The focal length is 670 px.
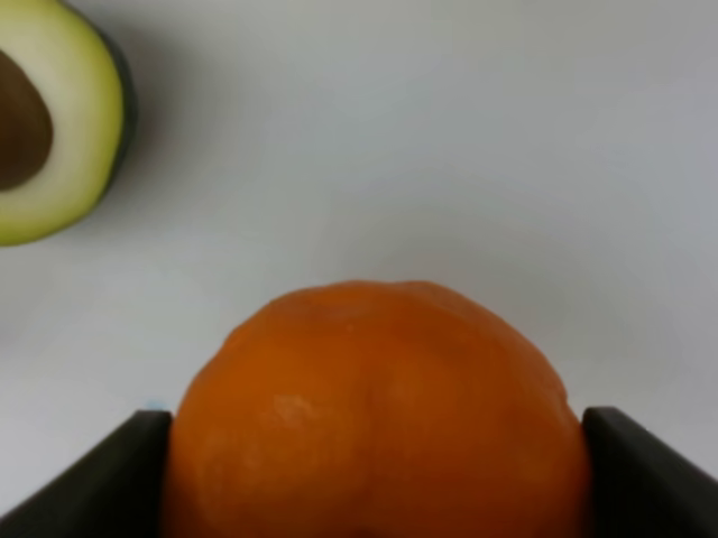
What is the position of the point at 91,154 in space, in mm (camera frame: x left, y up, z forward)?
(60, 27, 153)

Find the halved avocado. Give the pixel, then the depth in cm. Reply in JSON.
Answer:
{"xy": [51, 124], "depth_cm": 14.9}

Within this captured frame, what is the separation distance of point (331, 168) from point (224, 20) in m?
0.05

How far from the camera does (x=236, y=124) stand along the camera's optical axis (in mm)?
202

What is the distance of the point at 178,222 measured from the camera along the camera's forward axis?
0.673 feet

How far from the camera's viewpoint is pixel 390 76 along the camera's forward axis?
201mm

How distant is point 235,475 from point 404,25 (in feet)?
0.49

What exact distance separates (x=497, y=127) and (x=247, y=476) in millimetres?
144

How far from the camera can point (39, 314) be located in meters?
0.21

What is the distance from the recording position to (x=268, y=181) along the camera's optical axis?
204 millimetres

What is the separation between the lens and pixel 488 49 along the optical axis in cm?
20.1

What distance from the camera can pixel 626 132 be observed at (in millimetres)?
204

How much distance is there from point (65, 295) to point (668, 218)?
0.605 ft

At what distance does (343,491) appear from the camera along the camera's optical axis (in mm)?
90

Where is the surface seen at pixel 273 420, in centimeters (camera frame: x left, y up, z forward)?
(1.2, -2.0, 9.3)
